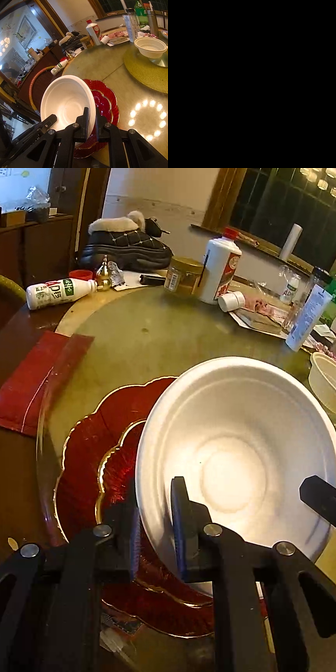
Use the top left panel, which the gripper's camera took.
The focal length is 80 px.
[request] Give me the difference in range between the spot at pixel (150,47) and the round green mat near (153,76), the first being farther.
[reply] 0.059 meters
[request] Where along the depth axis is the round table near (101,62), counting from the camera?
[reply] 0.376 meters
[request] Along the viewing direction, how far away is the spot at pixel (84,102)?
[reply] 0.151 meters
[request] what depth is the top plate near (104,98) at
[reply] 0.176 meters
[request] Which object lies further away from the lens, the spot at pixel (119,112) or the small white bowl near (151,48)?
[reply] the small white bowl near (151,48)
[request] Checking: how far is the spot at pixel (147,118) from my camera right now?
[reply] 0.142 meters
